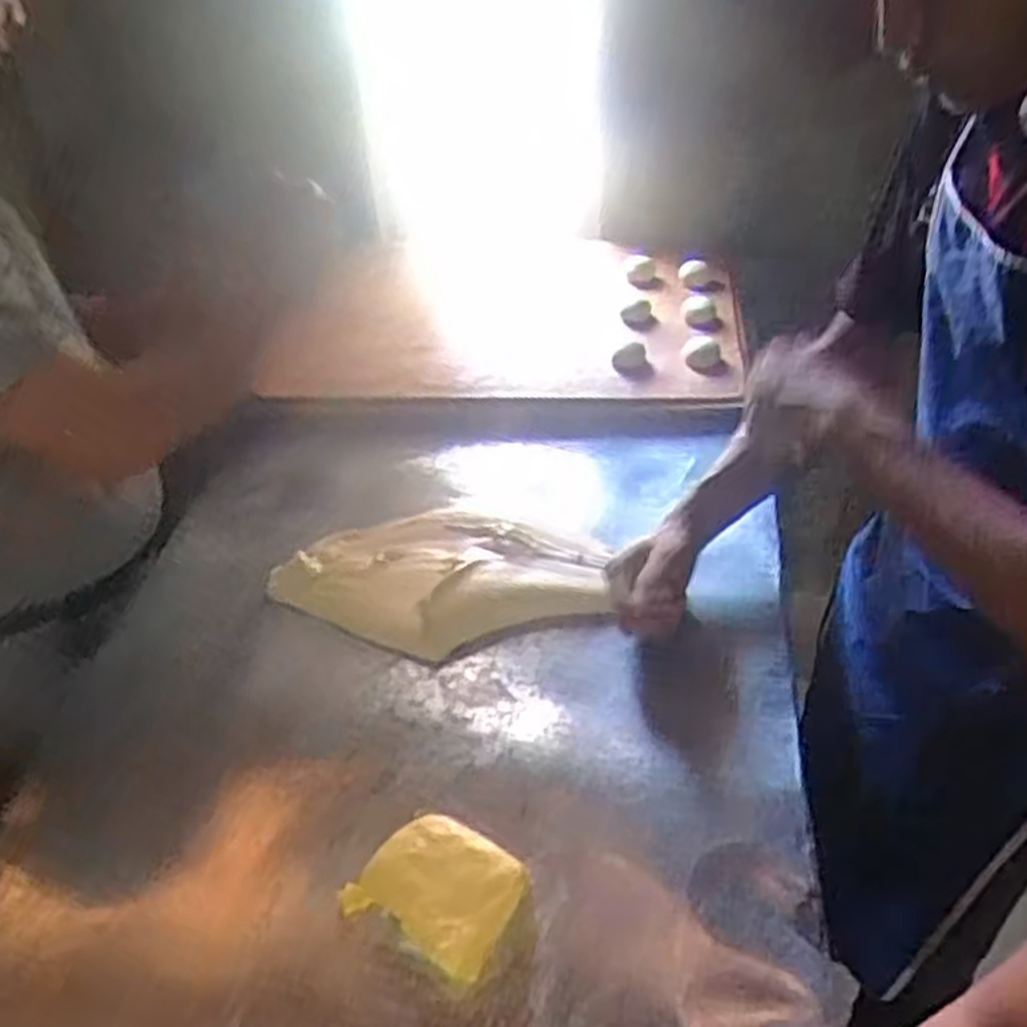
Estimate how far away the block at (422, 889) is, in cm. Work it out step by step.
Edge pixels: (345, 885), (488, 974)
Actual size ≈ 12.0 cm
Size in pixels = √((488 − 345)² + (974 − 885)²) = 168 px
Focal length ≈ 980 px
Depth = focal length × actual size ÷ size in pixels = 980 × 12.0 ÷ 168 = 70.0 cm
